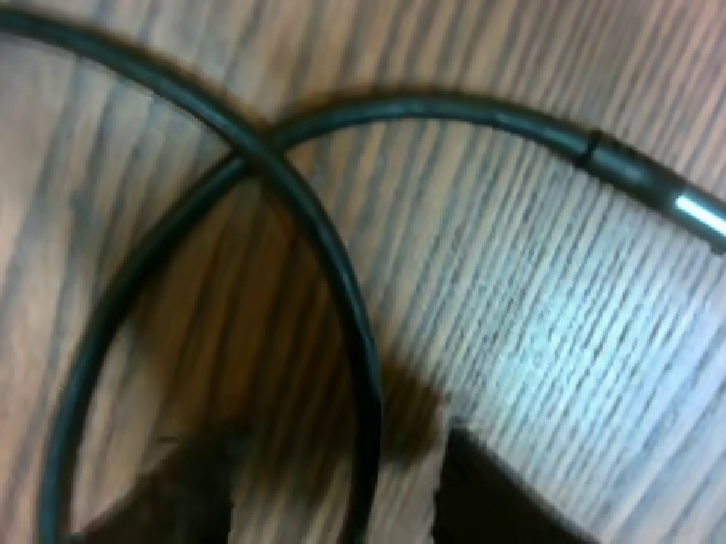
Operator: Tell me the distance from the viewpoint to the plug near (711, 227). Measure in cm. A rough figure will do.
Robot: 9 cm
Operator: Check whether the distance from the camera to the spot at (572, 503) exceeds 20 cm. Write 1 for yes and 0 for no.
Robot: 0
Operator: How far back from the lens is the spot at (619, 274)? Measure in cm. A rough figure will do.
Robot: 10 cm
